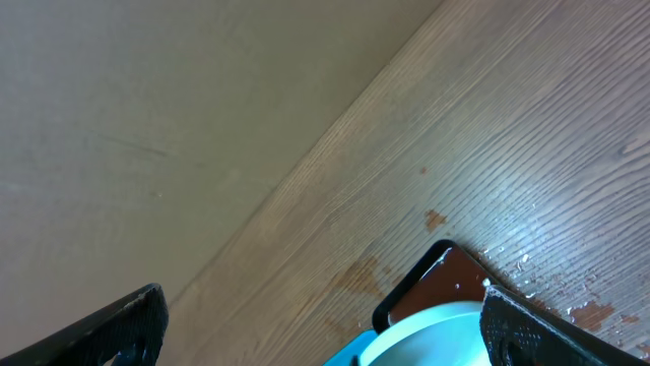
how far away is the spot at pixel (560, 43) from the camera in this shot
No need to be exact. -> 47cm
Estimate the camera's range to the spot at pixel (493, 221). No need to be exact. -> 47cm
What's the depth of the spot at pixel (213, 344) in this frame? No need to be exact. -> 80cm
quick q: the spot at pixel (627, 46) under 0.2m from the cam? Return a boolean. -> False
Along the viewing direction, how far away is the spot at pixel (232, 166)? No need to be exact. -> 67cm
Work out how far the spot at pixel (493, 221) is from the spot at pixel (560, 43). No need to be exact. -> 27cm
